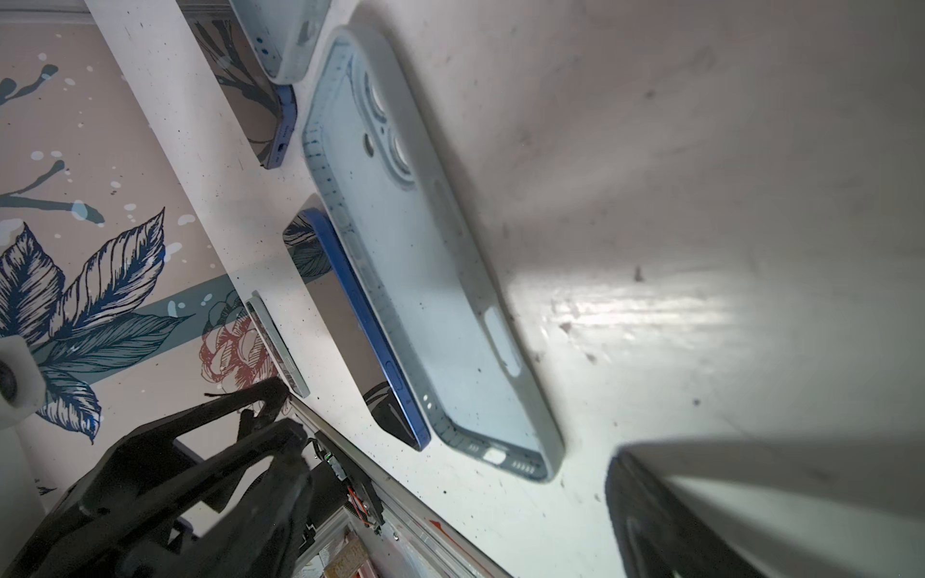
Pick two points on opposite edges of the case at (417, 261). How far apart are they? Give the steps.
True span ≈ 16.1 cm
Edge pixels: (327, 54), (508, 471)
Span in the image = √((508 − 327)² + (471 − 54)²) = 455 px
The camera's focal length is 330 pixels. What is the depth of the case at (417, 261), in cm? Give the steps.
Distance = focal length × true span / span in the image = 330 × 16.1 / 455 = 11.7 cm
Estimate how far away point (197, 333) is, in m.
0.62
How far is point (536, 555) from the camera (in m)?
0.16
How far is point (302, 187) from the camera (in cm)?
18.2
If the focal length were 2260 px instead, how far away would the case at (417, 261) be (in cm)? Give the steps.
Distance = focal length × true span / span in the image = 2260 × 16.1 / 455 = 80.0 cm
